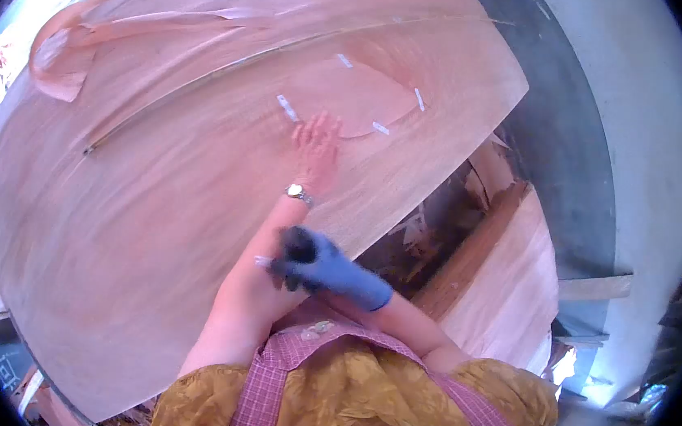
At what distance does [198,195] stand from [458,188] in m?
1.632

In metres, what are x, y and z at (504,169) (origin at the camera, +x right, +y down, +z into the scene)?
(1.418, -0.352, 1.810)

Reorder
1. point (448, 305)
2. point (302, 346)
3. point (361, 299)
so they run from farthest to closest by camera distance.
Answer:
1. point (448, 305)
2. point (361, 299)
3. point (302, 346)

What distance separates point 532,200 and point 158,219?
1.726 meters

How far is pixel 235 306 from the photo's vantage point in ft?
0.896

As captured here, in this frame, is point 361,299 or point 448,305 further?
point 448,305

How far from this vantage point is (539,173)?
1611mm

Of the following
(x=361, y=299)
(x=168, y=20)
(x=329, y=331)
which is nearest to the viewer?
(x=329, y=331)

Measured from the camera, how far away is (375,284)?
35.1cm

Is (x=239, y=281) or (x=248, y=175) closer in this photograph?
(x=239, y=281)

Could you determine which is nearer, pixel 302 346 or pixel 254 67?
pixel 302 346

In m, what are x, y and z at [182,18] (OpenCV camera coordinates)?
(-0.424, -0.509, 0.410)

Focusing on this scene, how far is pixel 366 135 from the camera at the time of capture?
0.572 meters

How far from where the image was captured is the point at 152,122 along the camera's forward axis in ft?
1.223

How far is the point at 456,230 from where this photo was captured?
1.553 metres

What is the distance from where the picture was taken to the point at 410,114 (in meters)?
0.609

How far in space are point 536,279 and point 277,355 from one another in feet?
5.056

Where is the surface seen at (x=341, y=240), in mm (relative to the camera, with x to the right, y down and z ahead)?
(2, 63, 574)

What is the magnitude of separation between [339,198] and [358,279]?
250 mm

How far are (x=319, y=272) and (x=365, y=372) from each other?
15.3 cm

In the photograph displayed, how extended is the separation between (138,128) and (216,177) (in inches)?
8.35

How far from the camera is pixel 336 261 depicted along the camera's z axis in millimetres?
342

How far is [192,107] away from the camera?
1.344 ft
